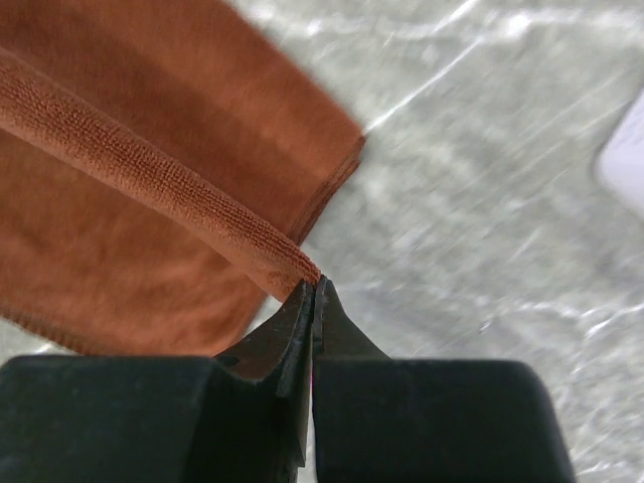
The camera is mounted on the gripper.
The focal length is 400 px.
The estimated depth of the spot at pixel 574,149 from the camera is 25 centimetres.
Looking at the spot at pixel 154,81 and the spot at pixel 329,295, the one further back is the spot at pixel 154,81.
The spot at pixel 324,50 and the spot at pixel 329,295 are 14 centimetres apart.
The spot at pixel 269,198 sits 21 centimetres from the camera.
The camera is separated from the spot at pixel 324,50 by 21 centimetres.
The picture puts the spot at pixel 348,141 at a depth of 22 centimetres.
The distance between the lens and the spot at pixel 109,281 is 21 centimetres.
